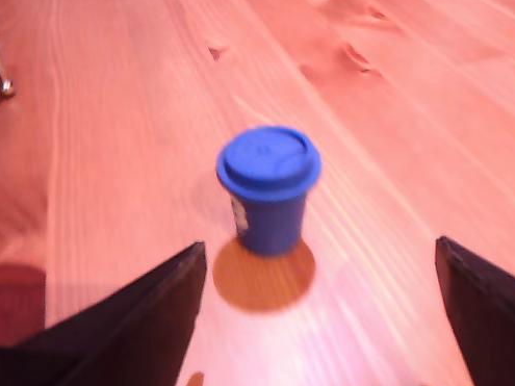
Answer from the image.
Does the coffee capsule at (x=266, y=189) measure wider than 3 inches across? Nope
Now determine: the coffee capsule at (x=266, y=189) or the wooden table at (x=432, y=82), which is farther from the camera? The wooden table
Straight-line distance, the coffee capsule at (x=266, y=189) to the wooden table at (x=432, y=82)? 17.0 centimetres
